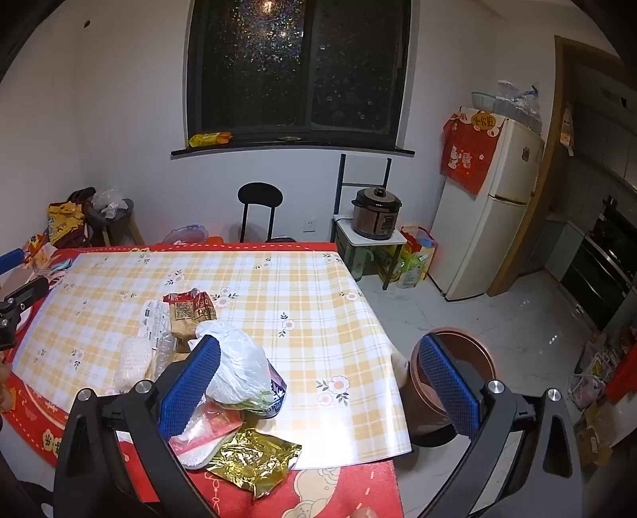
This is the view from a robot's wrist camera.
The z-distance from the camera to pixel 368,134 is 1.51 metres.
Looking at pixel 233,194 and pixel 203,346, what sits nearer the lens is pixel 203,346.
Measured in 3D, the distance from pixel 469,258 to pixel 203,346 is 1.68 metres.
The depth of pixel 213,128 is 1.23 metres.
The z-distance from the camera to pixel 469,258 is 1.40 metres.
